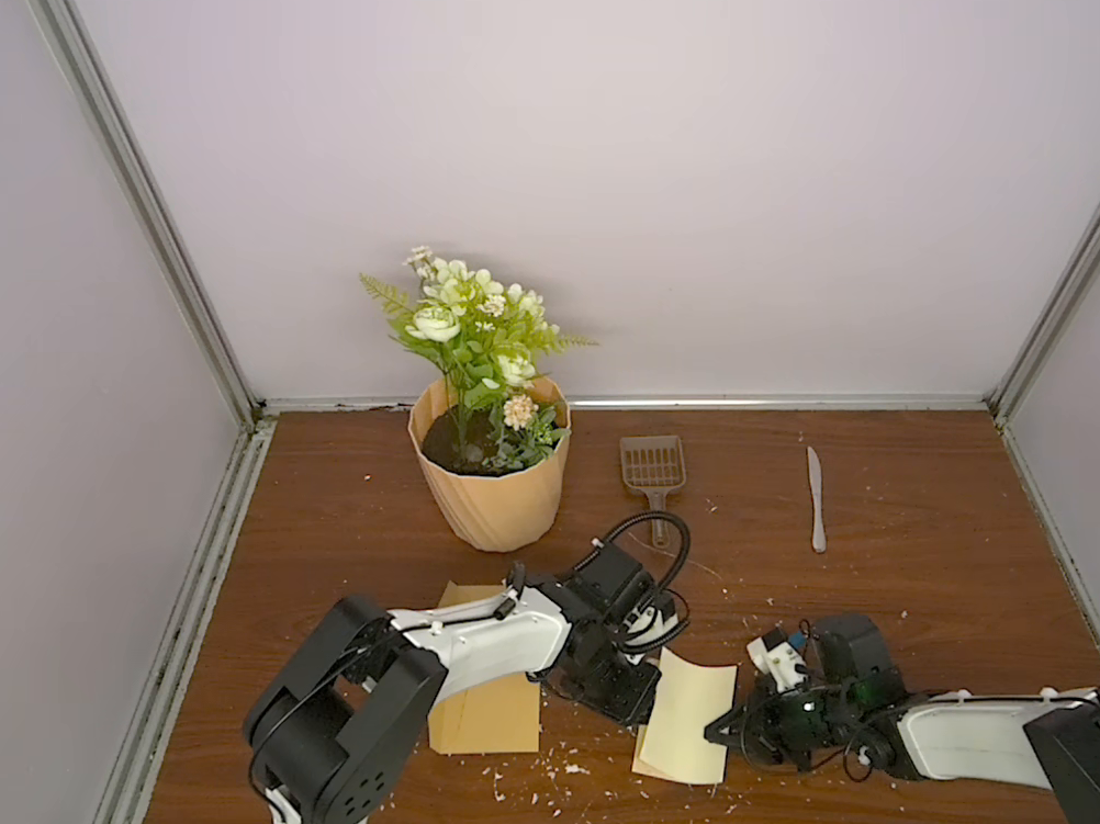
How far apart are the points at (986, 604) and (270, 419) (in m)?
1.068
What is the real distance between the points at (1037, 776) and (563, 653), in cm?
36.2
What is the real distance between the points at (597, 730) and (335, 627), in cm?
46.3
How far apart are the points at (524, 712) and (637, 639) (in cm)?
19.9
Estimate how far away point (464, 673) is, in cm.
57.5
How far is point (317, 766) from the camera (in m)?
0.494
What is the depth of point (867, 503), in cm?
112.1
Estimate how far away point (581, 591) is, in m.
0.774
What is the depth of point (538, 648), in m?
0.655
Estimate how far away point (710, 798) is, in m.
0.857
